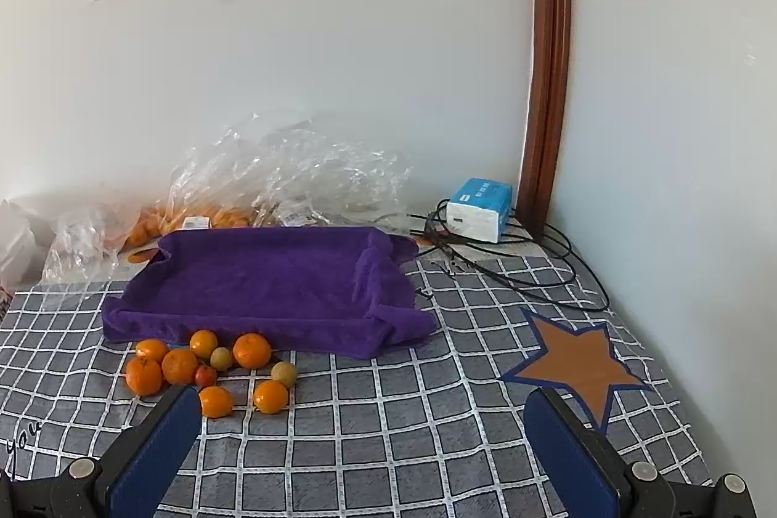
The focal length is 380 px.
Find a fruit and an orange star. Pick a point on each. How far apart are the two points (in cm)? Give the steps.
Fruit: at (251, 350), depth ≈ 37.6 cm
Orange star: at (579, 361), depth ≈ 37.5 cm
Difference in the image plane ≈ 36.1 cm
Depth difference = 37.6 − 37.5 = 0.1 cm
Straight-line distance = √(difference in the image plane² + depth difference²) = √(36.1² + 0.1²) = 36.1 cm
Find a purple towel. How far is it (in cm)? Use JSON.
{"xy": [316, 289], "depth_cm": 48.9}
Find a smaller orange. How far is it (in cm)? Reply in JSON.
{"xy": [268, 394], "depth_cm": 33.3}
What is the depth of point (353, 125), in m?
0.643
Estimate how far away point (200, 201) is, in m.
0.617
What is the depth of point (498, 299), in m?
0.472
